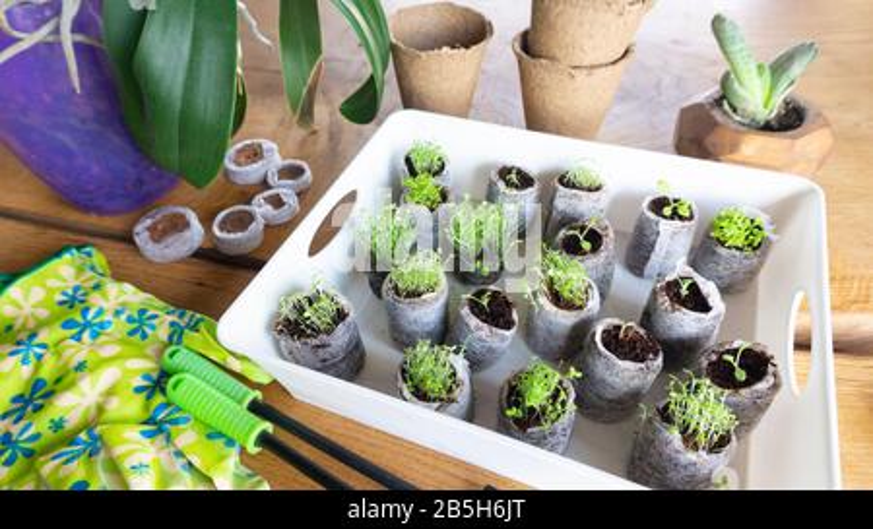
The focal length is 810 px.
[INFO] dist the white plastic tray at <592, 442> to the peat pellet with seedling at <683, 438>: 2.3 inches
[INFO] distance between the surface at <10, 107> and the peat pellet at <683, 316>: 14.2 inches
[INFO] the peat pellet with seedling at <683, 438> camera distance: 14.2 inches
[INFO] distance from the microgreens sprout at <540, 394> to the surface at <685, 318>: 3.4 inches
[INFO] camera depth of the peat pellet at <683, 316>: 15.7 inches
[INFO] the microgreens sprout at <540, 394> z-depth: 14.7 inches
